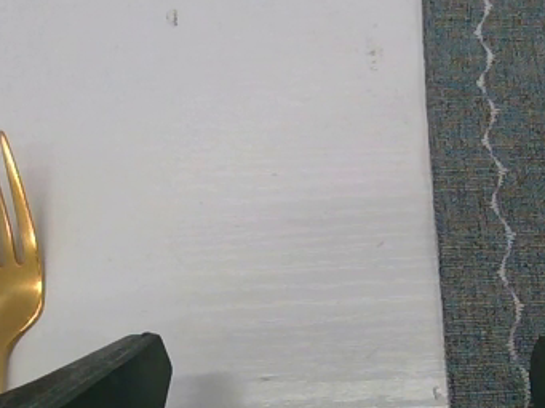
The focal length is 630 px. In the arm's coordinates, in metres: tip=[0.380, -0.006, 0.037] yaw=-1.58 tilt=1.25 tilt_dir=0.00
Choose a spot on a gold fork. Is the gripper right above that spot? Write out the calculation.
Gold fork: at (3, 287)
Going straight down, the gripper lands at: (354, 378)
Gap right in the picture ≈ -0.110 m
Gap up in the picture ≈ 0.028 m
Picture right, in the arm's axes = (cos(yaw), sin(yaw)) = (cos(-1.58), sin(-1.58)) = (-0.009, -1.000)
Picture up, in the arm's axes = (-sin(yaw), cos(yaw)) = (1.000, -0.009)
Move = gap right × picture right + gap up × picture up = -0.110 × (-0.009, -1.000) + 0.028 × (1.000, -0.009) = (0.029, 0.110) m
Target = tip + move = (0.380, -0.006) + (0.029, 0.110) = (0.409, 0.104) m
Distance to move = √(0.029² + 0.110²) = 0.114 m
Lined up (within 0.02 m)? 0.114 ≥ 0.02, so no
